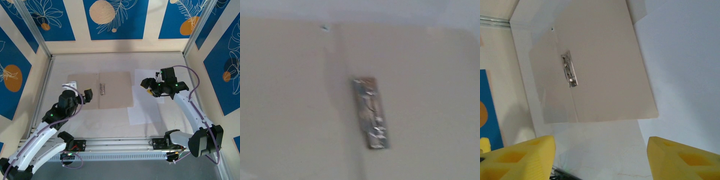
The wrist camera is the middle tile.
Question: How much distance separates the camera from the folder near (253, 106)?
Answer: 32.6 centimetres, roughly.

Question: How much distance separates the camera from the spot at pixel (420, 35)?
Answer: 46.3 centimetres, roughly.

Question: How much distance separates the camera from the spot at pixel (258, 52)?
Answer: 36.6 centimetres, roughly.

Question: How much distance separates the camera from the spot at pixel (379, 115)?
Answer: 36.3 centimetres, roughly.

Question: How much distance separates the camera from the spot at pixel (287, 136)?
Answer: 31.9 centimetres, roughly.

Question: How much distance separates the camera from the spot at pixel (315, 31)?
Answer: 41.0 centimetres, roughly.

